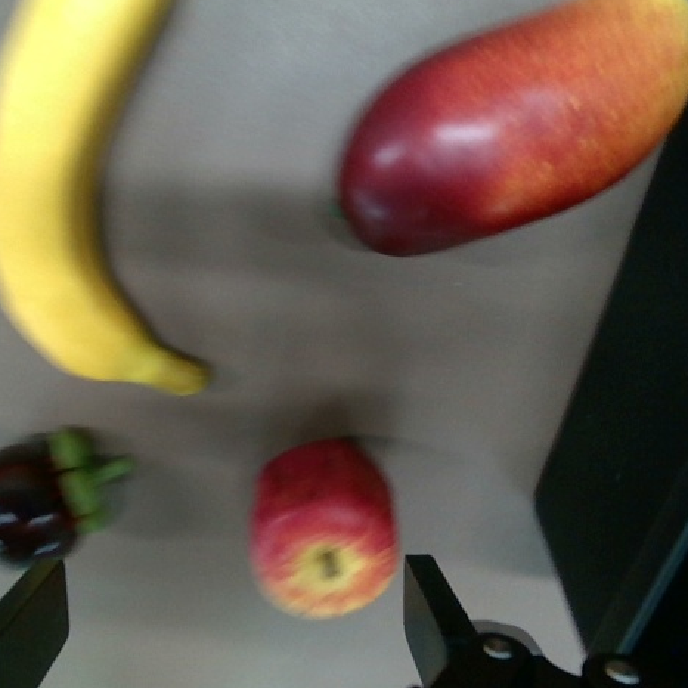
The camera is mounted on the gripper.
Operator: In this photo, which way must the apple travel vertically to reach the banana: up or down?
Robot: up
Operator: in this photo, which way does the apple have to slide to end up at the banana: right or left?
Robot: left
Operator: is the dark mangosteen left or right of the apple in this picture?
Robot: left
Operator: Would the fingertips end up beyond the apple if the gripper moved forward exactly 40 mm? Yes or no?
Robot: No.
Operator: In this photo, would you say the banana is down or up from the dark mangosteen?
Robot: up
